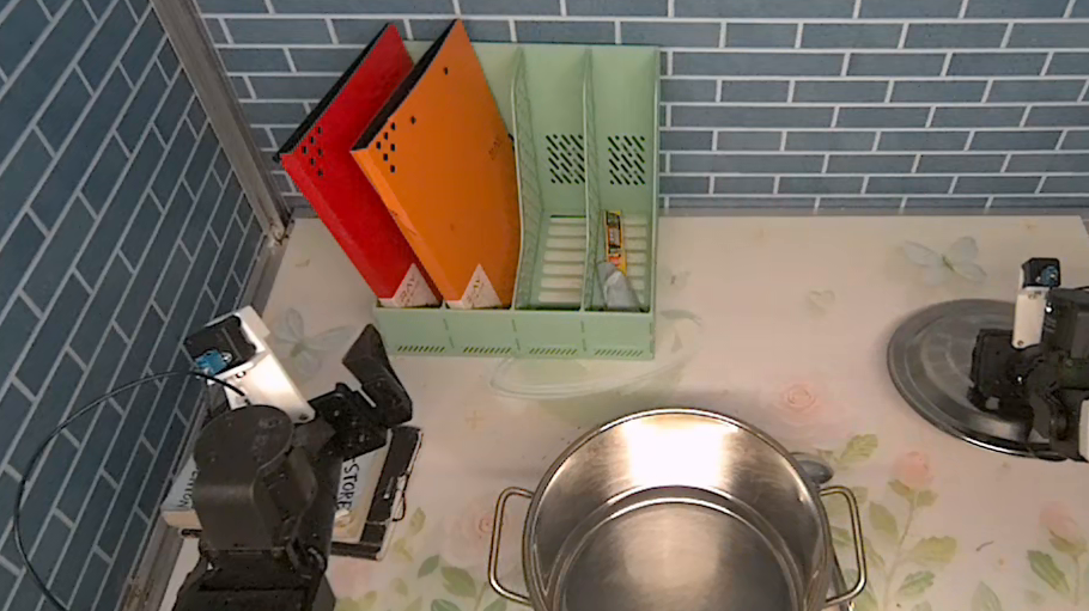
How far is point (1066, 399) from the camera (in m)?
0.77
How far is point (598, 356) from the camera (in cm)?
106.1
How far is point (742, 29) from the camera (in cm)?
103.9
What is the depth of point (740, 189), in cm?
123.3
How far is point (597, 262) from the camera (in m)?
1.16
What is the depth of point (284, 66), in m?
1.08
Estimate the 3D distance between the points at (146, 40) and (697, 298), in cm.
69.7
